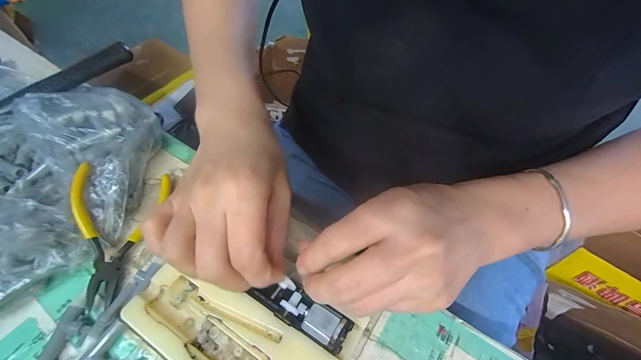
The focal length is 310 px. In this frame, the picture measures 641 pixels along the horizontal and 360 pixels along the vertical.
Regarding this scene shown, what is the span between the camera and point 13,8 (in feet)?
5.279

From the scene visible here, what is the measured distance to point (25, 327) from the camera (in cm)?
21.2

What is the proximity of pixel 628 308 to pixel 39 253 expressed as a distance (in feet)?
2.702

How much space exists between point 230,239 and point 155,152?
0.566ft

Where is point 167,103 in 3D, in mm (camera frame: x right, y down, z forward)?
(-367, -183, 734)

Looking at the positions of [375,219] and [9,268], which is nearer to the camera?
[375,219]

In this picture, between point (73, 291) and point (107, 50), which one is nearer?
point (73, 291)

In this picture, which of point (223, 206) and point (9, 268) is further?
point (9, 268)

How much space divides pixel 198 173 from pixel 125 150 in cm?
12.1

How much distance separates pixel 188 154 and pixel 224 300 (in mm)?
156

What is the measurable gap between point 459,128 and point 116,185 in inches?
10.48

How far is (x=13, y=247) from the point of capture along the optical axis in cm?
20.9

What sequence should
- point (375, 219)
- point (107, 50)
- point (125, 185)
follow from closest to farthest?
1. point (375, 219)
2. point (125, 185)
3. point (107, 50)

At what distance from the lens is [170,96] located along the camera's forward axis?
73.8 centimetres

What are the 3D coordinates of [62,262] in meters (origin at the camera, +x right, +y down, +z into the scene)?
(-0.184, 0.059, 0.218)

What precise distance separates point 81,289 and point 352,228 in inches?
8.49

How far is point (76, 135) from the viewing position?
257 mm

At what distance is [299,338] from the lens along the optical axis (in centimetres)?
18.9

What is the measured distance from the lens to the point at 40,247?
0.215 meters

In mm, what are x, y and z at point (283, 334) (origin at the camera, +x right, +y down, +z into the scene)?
(-23, 97, 191)

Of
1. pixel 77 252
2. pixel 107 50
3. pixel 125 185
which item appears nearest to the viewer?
pixel 77 252

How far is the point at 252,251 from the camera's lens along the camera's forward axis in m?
0.159

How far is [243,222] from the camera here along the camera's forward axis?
0.161 m
